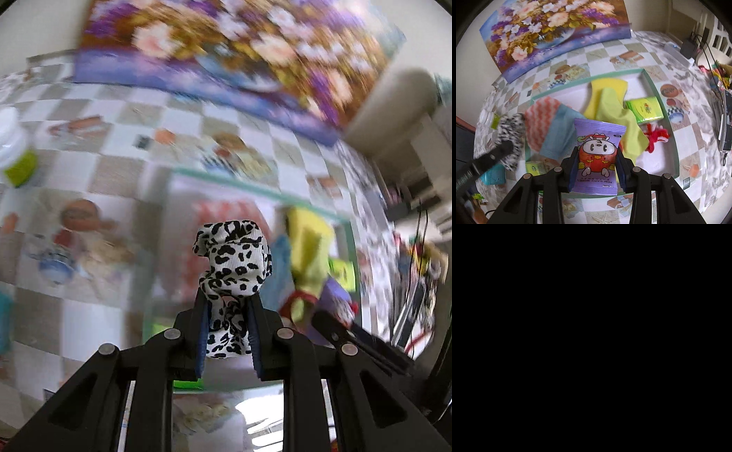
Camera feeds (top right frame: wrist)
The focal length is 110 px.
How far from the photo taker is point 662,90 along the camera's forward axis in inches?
8.11

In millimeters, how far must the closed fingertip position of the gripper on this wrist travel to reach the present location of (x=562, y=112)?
82

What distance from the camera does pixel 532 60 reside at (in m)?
0.32

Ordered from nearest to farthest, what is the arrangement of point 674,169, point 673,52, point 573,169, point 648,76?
point 573,169 → point 674,169 → point 648,76 → point 673,52

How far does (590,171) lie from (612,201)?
12.4 cm

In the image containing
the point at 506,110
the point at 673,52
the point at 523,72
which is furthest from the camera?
the point at 523,72

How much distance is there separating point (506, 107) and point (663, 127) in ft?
1.67

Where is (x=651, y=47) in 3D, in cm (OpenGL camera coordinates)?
(19.0, 25.7, -26.2)

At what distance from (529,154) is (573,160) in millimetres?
173

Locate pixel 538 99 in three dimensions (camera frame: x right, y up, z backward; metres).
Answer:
(-0.152, 0.059, -0.246)

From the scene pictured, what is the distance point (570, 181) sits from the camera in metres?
0.07

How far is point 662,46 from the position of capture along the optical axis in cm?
25.6

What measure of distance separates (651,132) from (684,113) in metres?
0.11

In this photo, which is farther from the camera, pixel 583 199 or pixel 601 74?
pixel 601 74

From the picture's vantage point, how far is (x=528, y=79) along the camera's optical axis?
1.074 feet

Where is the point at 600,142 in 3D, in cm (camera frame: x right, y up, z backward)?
(0.4, -2.1, -10.5)

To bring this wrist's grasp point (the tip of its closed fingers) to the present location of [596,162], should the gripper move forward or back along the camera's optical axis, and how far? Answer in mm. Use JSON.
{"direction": "back", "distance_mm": 33}

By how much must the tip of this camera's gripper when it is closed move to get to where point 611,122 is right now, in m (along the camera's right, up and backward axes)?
(0.023, 0.035, -0.034)

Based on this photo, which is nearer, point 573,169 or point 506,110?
point 573,169

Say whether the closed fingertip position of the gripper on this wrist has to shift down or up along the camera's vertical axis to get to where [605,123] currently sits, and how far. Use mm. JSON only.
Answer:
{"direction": "up", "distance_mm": 34}

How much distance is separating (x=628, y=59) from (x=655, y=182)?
0.30 m

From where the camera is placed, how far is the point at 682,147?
157 millimetres

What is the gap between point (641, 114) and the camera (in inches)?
6.75

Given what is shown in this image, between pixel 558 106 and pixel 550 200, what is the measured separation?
0.16 m

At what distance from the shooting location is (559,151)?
0.493 feet

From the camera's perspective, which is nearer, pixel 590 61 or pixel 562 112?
pixel 562 112

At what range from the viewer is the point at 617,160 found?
97mm
